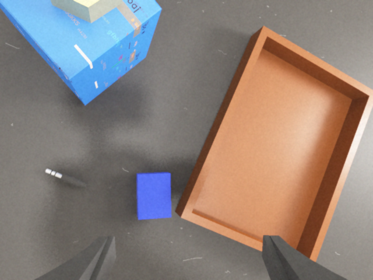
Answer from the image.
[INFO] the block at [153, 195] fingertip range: 16 cm
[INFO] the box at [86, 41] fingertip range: 13 cm
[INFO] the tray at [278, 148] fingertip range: 22 cm
